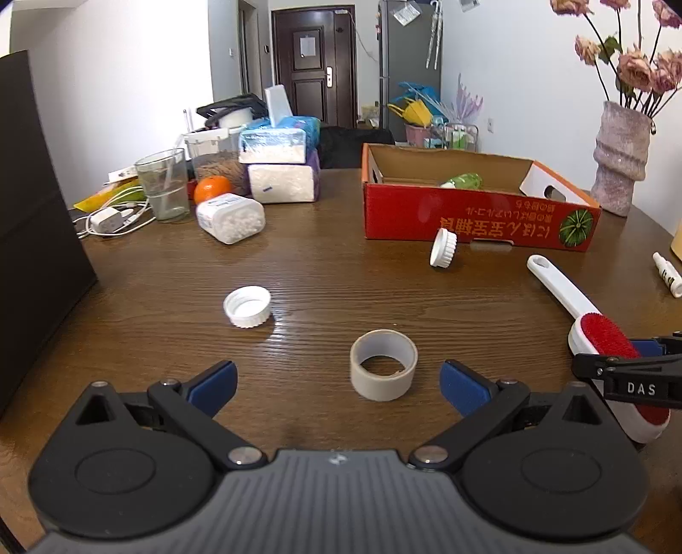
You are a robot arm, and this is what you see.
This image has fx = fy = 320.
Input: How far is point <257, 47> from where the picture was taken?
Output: approximately 305.8cm
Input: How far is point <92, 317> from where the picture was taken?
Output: approximately 27.3cm
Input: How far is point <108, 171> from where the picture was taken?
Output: approximately 248.3cm
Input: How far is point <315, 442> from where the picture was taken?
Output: approximately 17.9cm
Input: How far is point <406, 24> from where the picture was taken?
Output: approximately 211.3cm
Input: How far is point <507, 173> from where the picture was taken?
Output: approximately 51.0cm
